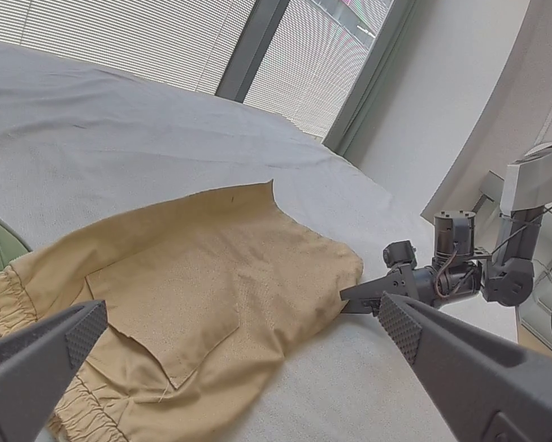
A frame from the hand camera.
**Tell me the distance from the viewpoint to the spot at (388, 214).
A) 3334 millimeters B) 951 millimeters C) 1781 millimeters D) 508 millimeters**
B)

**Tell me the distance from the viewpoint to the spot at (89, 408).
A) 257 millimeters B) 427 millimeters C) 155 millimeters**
C)

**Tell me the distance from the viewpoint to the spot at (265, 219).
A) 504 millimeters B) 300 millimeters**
A)

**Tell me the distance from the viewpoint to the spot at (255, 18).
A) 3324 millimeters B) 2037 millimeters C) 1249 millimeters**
C)

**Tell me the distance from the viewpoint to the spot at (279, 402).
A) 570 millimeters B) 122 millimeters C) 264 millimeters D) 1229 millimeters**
C)

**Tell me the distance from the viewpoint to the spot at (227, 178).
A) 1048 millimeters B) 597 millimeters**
B)

